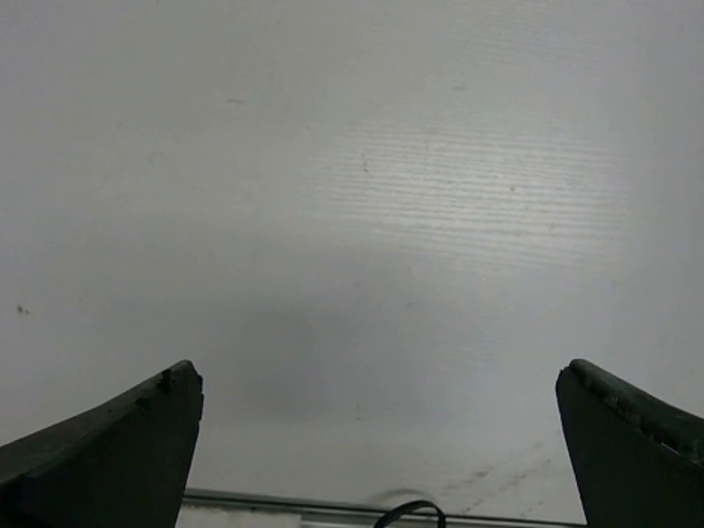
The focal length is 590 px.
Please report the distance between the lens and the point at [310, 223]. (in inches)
The camera is 15.8 in from the point at [310, 223].
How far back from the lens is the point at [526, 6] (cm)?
38.5 cm or so.
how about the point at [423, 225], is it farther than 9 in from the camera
Yep.
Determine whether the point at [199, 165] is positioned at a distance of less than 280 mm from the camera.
Nope.
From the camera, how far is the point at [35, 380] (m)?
It's roughly 0.417 m from the lens.
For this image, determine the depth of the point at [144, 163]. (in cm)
It's roughly 40.3 cm from the lens.
